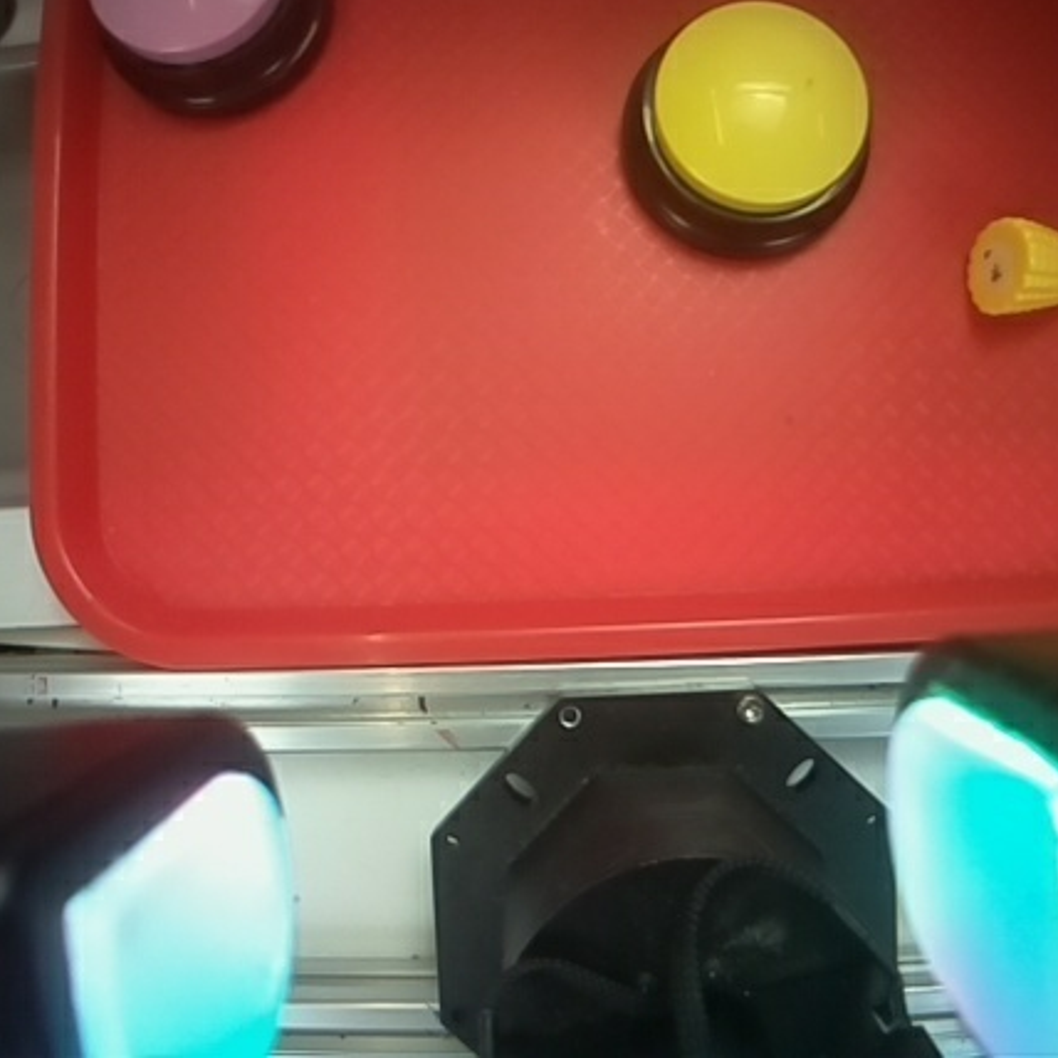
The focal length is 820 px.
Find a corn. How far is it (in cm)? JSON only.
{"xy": [1027, 268], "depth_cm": 27.1}
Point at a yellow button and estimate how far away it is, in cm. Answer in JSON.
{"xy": [757, 112], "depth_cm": 25.4}
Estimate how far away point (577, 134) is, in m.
0.29
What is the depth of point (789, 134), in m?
0.26
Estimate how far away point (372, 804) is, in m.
0.28
